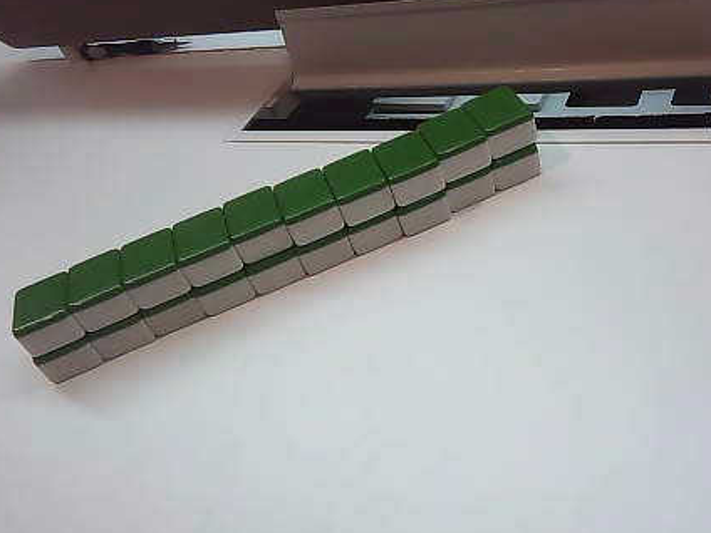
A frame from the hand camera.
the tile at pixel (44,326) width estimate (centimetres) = 3.2
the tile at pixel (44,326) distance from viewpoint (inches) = 17.2
